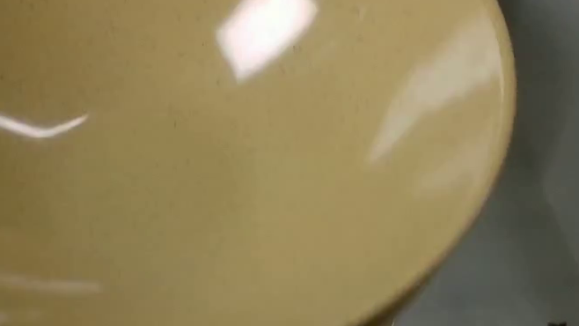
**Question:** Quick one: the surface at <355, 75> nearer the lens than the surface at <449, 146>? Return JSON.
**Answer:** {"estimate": false}

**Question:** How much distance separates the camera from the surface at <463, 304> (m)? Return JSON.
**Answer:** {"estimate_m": 0.412}

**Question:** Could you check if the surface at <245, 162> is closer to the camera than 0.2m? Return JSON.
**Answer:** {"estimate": false}

